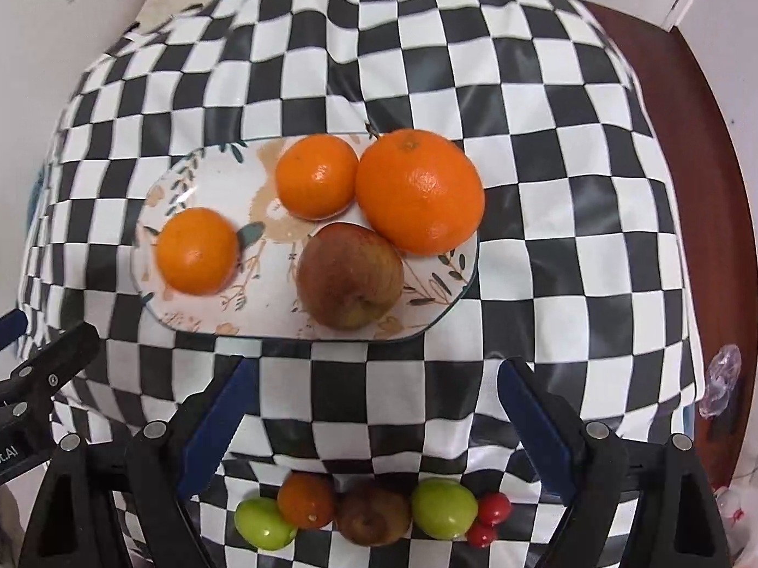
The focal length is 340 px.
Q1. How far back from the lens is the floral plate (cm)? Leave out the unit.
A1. 26.2

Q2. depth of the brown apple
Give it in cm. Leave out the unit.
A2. 19.0

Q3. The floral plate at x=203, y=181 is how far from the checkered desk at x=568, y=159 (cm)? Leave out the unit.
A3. 30.1

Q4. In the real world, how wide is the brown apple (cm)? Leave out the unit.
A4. 6.5

